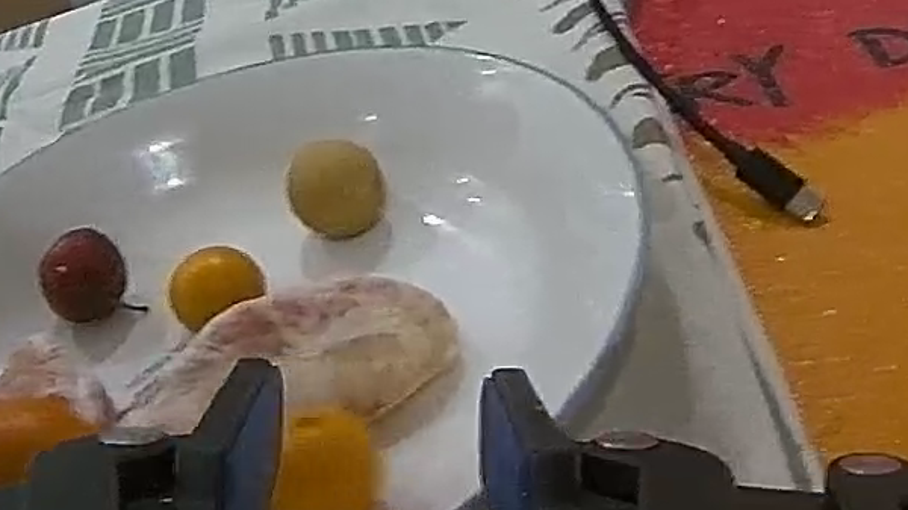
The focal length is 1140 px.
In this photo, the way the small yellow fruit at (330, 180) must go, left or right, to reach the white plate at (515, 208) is right.
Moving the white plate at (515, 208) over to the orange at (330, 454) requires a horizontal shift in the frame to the left.
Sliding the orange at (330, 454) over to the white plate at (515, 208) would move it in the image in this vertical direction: up.
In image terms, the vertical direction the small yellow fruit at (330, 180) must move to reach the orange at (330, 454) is down.
